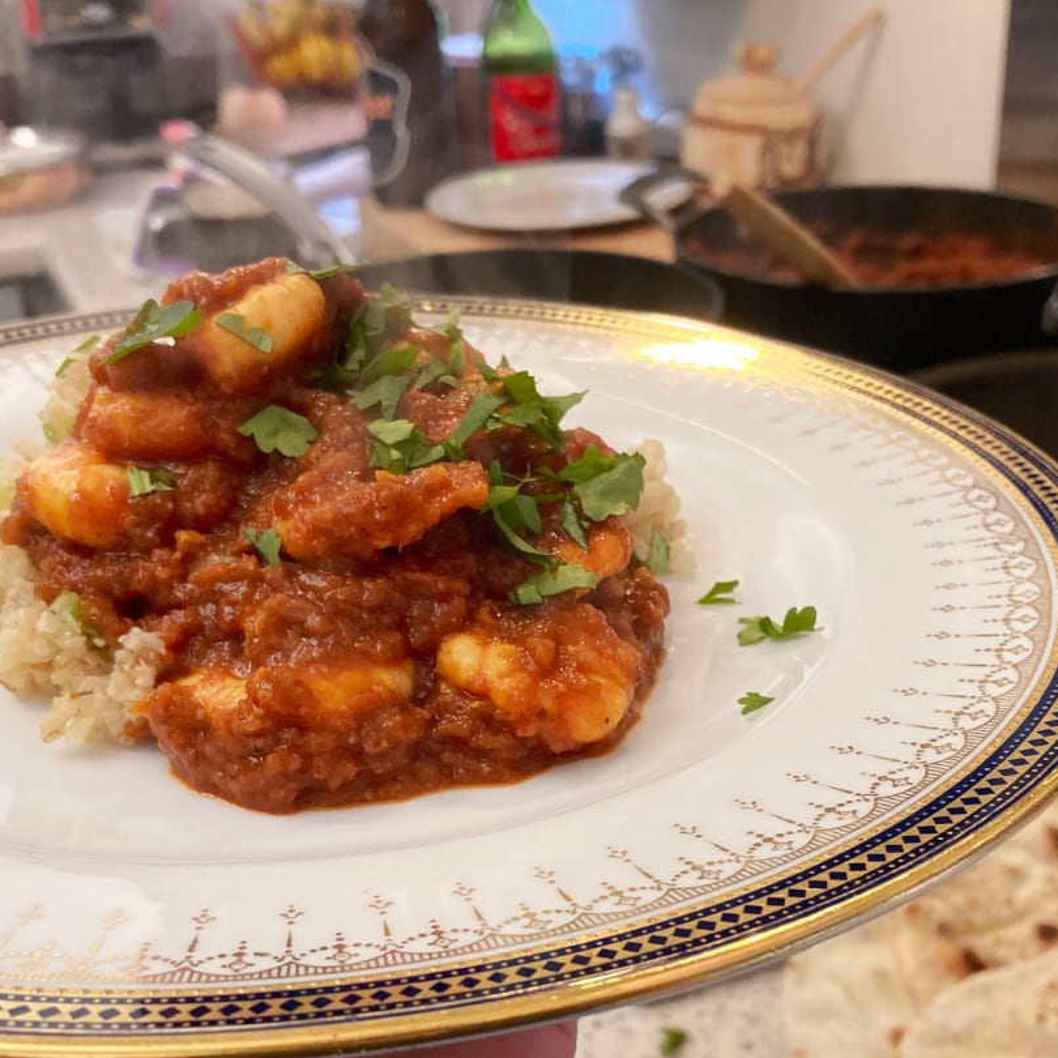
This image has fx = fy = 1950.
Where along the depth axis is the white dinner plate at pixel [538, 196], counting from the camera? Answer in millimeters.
Somewhere near 1692 mm.
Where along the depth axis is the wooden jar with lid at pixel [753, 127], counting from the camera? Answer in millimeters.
Somewhere near 1717 mm.
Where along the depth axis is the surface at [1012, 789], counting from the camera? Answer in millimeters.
Somewhere near 709 mm.
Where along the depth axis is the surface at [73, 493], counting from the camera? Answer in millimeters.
Somewhere near 856 mm.
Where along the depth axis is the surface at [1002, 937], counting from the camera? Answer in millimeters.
Somewhere near 938 mm.
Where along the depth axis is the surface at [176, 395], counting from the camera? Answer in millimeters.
Somewhere near 865 mm.
